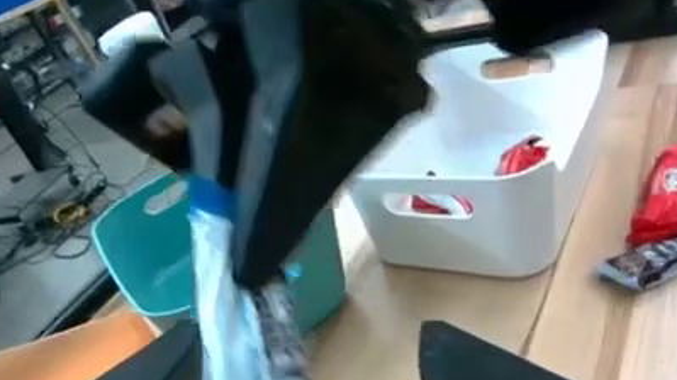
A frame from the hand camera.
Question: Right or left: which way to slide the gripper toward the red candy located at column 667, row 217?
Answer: right

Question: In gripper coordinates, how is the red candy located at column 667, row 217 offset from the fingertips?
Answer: right: 22.1 cm / down: 3.5 cm / forward: 20.3 cm

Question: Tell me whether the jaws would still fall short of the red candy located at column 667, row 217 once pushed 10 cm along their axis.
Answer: yep

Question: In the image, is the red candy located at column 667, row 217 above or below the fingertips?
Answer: above

